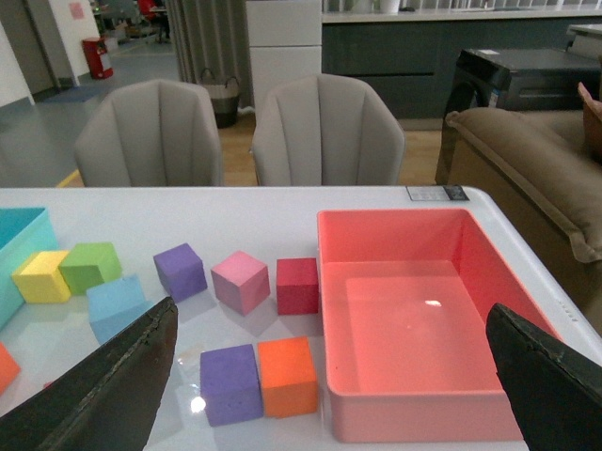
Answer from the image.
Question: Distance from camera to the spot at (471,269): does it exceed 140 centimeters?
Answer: no

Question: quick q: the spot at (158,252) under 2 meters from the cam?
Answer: yes

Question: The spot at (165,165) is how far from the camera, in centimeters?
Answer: Its depth is about 124.2 centimeters.

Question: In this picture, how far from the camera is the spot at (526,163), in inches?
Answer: About 47.1 inches from the camera.

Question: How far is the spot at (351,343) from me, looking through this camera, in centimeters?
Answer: Depth: 51.3 centimeters.

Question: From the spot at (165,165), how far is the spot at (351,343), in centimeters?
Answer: Roughly 96.9 centimeters in a straight line.

